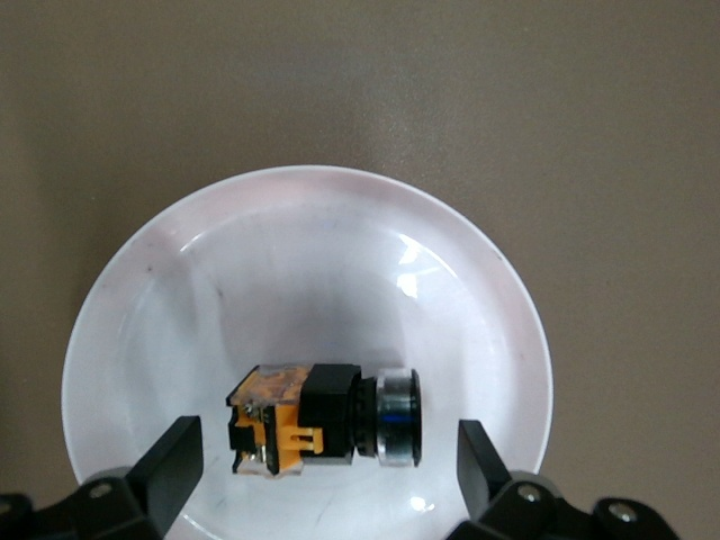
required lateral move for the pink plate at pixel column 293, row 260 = left
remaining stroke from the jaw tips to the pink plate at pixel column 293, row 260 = 1.3 cm
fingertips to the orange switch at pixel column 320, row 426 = 1.9 cm
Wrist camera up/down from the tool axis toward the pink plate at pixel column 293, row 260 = up
